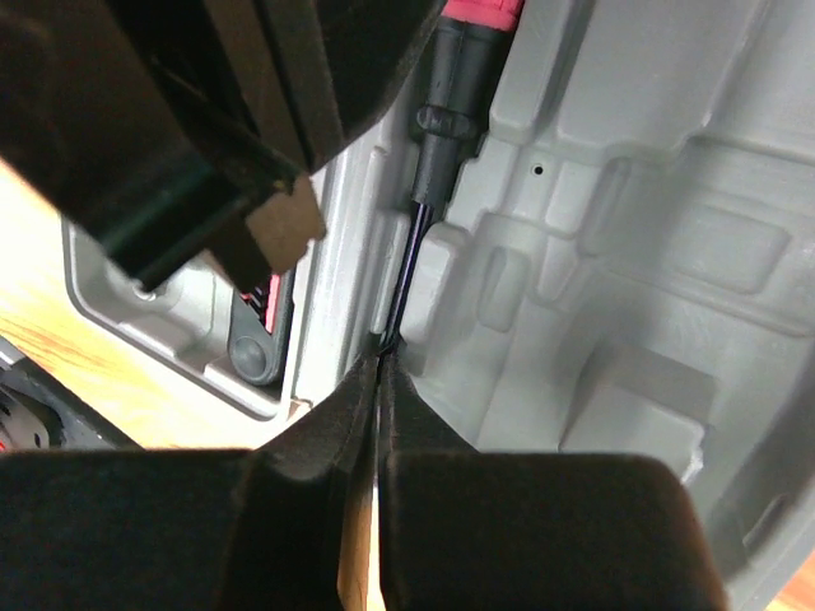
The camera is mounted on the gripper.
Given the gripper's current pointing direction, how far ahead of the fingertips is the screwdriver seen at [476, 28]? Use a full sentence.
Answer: The forward distance from the fingertips along the gripper's pointing direction to the screwdriver seen at [476, 28] is 0.026 metres.
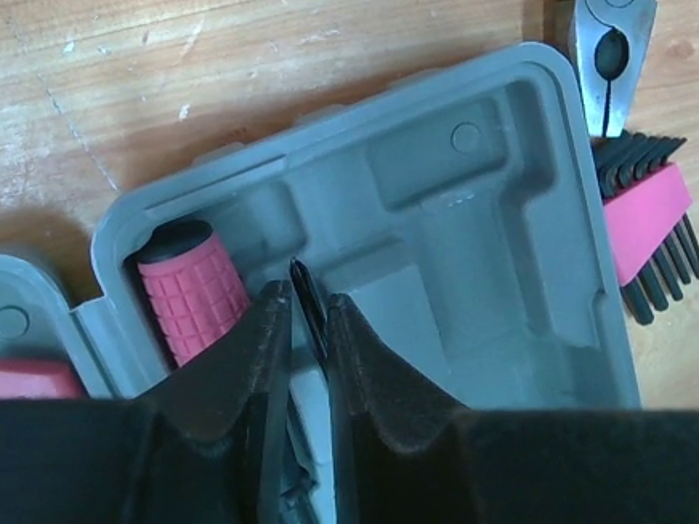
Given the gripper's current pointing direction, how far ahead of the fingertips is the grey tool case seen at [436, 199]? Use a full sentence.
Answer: The forward distance from the fingertips along the gripper's pointing direction to the grey tool case seen at [436, 199] is 0.030 metres.
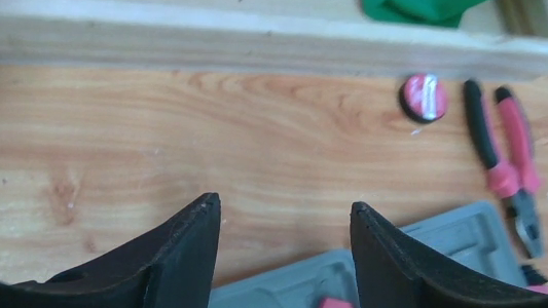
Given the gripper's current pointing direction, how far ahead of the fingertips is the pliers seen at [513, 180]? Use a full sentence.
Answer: The forward distance from the fingertips along the gripper's pointing direction to the pliers seen at [513, 180] is 0.122 metres.
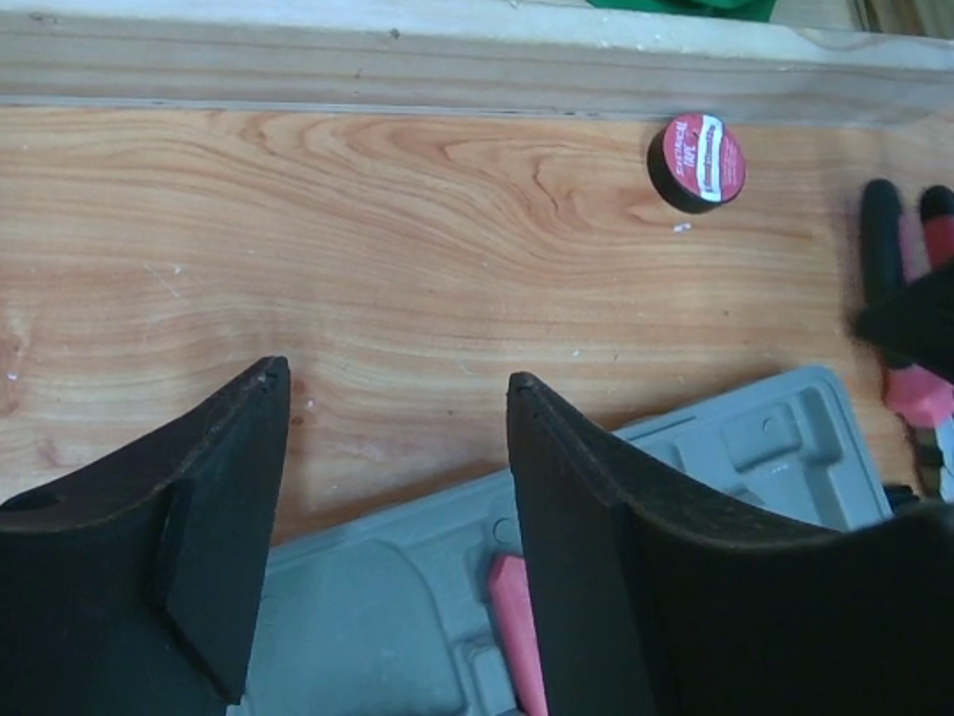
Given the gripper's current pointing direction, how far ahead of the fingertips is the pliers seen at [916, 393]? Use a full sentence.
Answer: The forward distance from the fingertips along the gripper's pointing direction to the pliers seen at [916, 393] is 0.079 metres.
